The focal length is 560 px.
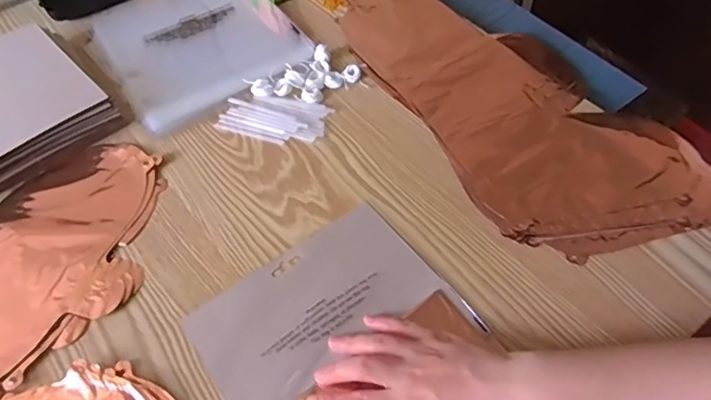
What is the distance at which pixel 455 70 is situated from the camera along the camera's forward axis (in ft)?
2.02

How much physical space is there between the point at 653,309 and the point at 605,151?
0.18 m

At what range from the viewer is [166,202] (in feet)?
1.76

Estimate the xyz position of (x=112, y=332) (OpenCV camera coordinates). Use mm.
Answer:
(-199, 108, 463)

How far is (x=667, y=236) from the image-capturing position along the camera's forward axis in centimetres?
49.9

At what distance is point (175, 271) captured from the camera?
0.49 metres

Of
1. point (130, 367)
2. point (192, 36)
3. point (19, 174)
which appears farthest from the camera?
point (192, 36)

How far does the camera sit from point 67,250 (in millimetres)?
506

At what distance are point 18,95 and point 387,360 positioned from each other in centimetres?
49.9

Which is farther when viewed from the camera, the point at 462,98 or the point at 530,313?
the point at 462,98

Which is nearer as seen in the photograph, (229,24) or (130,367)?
(130,367)

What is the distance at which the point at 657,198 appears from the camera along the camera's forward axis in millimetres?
523

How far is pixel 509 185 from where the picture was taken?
20.66 inches

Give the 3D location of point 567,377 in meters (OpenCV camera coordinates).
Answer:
(0.142, 0.118, 0.375)

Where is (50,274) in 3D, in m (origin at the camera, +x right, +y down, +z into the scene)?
(-0.267, 0.065, 0.494)

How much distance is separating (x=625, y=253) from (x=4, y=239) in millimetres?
559

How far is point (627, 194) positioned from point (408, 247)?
220 mm

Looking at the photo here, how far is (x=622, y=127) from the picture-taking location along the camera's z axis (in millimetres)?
584

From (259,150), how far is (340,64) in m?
0.15

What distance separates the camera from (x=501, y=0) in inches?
28.59

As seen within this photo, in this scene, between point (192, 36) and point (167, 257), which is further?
point (192, 36)

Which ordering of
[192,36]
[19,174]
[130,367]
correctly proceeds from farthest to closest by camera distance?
[192,36] > [19,174] > [130,367]

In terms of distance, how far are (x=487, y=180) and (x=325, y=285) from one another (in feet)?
0.61
